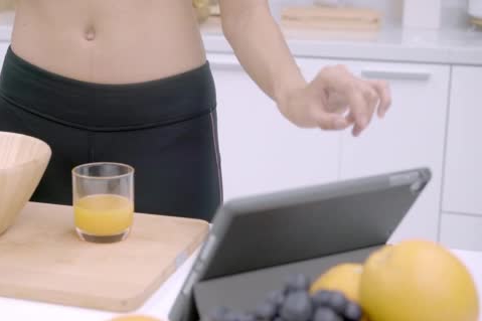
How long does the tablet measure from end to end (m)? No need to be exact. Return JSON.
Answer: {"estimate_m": 0.3}
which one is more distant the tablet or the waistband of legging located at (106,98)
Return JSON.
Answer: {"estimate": "waistband of legging"}
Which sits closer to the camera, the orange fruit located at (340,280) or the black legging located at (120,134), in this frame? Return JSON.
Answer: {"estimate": "orange fruit"}
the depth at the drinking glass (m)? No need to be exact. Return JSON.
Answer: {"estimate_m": 1.4}
